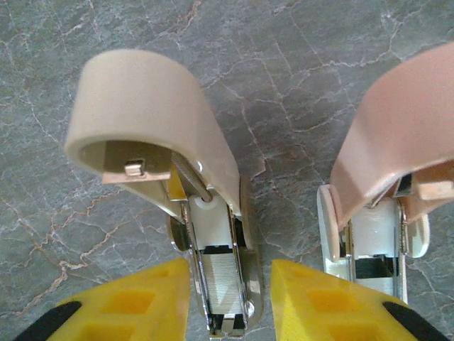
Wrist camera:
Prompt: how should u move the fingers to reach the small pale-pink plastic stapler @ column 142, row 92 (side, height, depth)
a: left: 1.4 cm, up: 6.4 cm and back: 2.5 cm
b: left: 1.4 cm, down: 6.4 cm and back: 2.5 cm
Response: a

